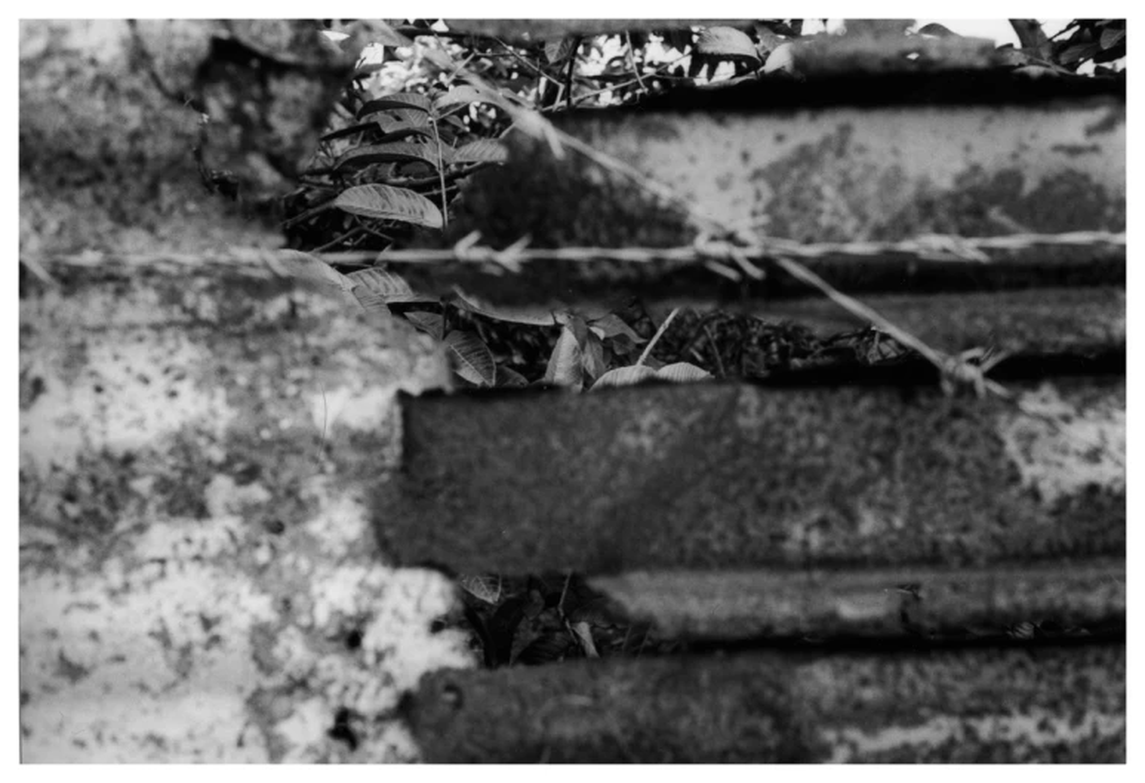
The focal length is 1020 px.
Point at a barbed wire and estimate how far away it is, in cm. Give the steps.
Location: (628, 253)
Edge pixels: (21, 261), (1125, 246)
Size in pixels = sqrt((1125 - 21)**2 + (261 - 246)**2) = 1104 px
Actual size ~ 43.7 cm
Distance = focal length * actual size / size in pixels = 1020 * 43.7 / 1104 = 40.4 cm
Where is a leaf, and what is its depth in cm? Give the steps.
Location: (393, 154)
Edge pixels: (334, 163), (452, 151)
Size in pixels = sqrt((452 - 334)**2 + (163 - 151)**2) = 119 px
Actual size ~ 6.2 cm
Distance = focal length * actual size / size in pixels = 1020 * 6.2 / 119 = 53.1 cm
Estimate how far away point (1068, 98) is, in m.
0.41
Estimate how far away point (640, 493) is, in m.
0.41
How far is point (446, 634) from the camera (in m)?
0.42
